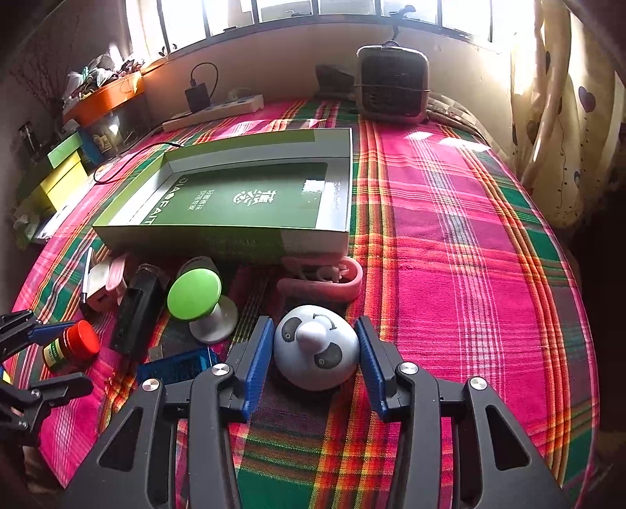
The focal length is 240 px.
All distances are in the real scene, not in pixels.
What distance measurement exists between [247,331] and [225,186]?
0.160 m

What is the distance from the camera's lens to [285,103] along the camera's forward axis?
0.452m

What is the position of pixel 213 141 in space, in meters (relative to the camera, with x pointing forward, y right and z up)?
(0.239, -0.114, 0.141)

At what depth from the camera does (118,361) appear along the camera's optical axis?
0.389 ft

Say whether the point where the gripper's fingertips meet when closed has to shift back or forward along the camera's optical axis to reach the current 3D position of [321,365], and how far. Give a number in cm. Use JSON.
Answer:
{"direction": "back", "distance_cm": 2.9}

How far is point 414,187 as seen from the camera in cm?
20.7

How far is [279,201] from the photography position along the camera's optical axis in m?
0.202

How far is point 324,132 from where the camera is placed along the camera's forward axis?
219 millimetres

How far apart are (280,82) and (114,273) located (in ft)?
1.795

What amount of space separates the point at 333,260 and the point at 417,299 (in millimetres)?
57

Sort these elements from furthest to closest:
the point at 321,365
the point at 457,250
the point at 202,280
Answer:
the point at 457,250, the point at 202,280, the point at 321,365

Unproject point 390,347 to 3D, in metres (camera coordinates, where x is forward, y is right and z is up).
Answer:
(0.092, 0.033, -0.035)

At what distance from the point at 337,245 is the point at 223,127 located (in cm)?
38.2

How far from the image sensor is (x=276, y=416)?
0.331 feet

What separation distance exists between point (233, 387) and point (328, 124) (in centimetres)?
35.9

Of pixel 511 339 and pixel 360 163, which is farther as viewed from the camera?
pixel 360 163

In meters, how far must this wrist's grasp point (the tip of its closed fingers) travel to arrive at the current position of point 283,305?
0.024

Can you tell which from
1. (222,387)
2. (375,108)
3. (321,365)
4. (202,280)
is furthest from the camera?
(375,108)

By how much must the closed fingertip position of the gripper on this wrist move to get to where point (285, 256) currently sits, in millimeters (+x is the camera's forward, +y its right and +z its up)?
(21, -17, 40)

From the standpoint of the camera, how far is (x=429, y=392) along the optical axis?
63mm

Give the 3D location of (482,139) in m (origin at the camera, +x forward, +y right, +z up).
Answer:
(0.312, 0.311, 0.223)

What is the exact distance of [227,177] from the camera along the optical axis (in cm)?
24.0

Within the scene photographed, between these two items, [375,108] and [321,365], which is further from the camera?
[375,108]

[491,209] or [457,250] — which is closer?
[457,250]

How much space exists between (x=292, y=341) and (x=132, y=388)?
117 millimetres

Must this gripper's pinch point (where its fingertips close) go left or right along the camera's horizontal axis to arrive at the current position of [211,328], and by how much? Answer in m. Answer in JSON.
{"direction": "left", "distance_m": 0.060}

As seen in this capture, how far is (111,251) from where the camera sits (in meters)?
0.192
